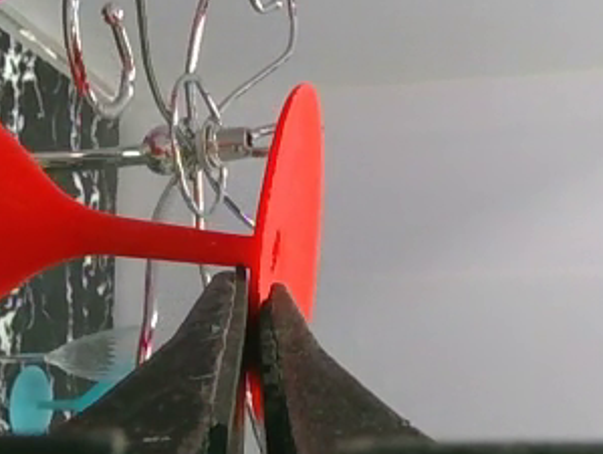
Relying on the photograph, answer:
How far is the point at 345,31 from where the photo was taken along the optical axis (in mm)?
866

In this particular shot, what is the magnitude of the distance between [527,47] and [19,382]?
655 millimetres

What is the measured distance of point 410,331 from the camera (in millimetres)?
925

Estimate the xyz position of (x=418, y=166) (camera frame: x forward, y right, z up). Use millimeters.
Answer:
(972, 142, 75)

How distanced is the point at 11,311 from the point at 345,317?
1.279 feet

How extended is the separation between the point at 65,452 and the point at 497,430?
2.946 ft

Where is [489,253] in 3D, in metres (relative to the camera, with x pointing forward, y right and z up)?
(0.925, 0.215, -0.029)

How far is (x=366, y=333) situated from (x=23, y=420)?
0.395 meters

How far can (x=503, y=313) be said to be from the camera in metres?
0.905

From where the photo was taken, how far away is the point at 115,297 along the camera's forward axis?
3.170 feet

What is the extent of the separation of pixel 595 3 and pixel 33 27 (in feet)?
1.913

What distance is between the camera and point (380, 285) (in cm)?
94.8

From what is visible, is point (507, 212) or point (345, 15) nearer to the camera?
point (345, 15)

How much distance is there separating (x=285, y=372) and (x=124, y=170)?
945mm

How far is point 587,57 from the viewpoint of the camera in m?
0.933

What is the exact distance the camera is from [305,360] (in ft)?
0.327

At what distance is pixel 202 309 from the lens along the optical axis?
122 mm

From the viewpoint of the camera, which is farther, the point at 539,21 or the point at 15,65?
the point at 539,21

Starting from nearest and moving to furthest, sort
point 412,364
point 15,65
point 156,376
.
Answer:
point 156,376 < point 15,65 < point 412,364

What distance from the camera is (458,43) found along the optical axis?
896mm

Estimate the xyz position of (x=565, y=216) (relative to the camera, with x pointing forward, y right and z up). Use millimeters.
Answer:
(916, 300, 12)

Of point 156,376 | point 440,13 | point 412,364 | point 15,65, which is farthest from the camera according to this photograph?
point 412,364
